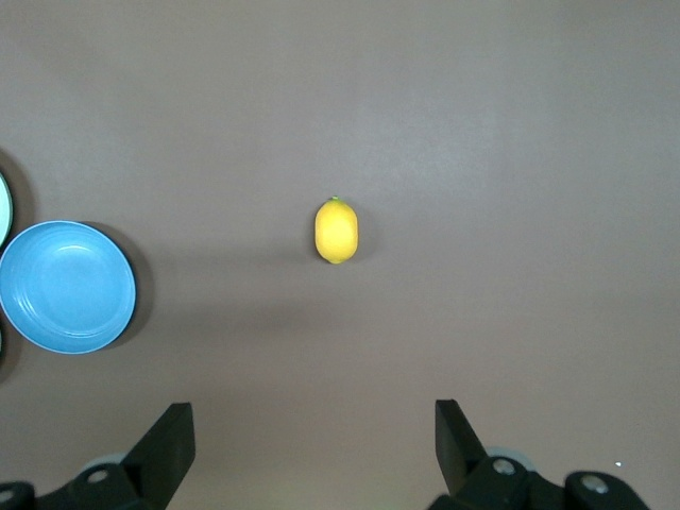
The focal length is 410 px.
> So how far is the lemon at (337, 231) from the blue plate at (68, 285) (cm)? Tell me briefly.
The 3D distance between the lemon at (337, 231) and the blue plate at (68, 285) comes to 41.5 centimeters.
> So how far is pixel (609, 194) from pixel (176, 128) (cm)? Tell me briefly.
The 3D distance between pixel (609, 194) and pixel (176, 128) comes to 63.4 centimeters.
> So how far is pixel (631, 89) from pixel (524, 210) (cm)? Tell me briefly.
The 3D distance between pixel (631, 89) and pixel (524, 210) comes to 22.2 centimeters.
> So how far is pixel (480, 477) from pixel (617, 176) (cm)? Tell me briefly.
The 3D distance between pixel (480, 477) and pixel (617, 176) comes to 63.6 centimeters.
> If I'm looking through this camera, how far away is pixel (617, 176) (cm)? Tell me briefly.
The camera is separated from pixel (617, 176) by 59.3 centimeters.
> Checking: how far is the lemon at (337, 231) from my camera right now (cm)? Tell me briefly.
Seen from the camera, the lemon at (337, 231) lies at a depth of 54.8 centimeters.
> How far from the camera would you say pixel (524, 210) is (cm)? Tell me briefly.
The distance from the camera to pixel (524, 210) is 60.1 centimeters.
